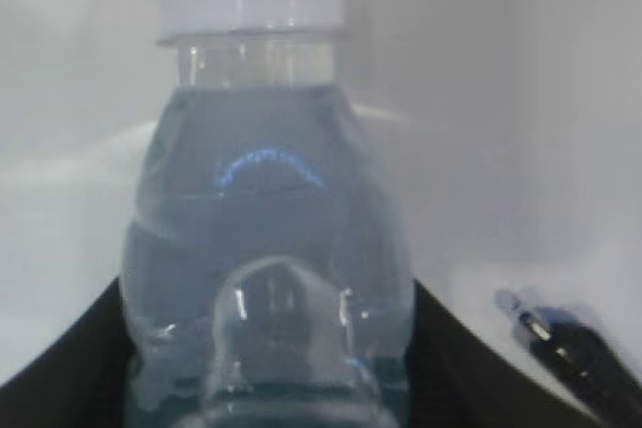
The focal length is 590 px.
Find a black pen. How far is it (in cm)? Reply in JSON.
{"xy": [567, 347], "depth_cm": 16.0}
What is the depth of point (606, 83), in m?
0.164
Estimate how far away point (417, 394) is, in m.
0.095
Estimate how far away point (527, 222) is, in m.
0.166
